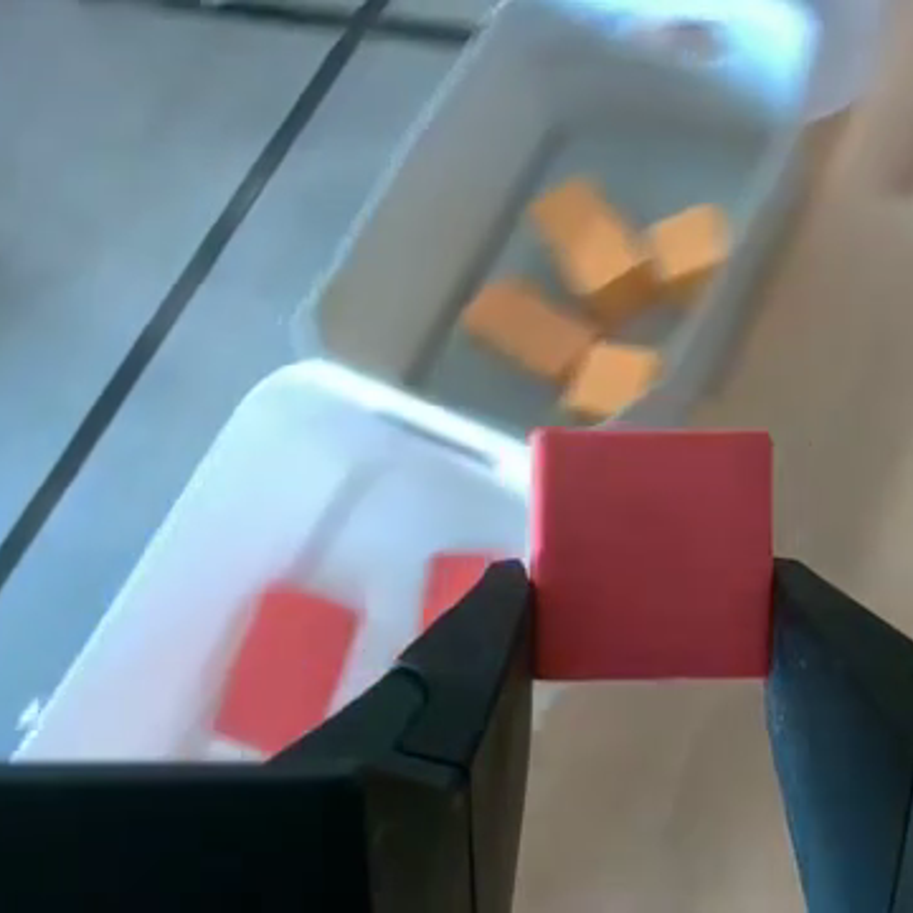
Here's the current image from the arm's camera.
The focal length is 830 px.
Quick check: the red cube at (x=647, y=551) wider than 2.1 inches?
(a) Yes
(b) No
(b) No
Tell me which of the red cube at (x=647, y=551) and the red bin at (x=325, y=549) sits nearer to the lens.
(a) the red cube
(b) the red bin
(a) the red cube
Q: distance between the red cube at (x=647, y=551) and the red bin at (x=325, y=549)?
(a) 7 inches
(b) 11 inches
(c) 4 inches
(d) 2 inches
(b) 11 inches
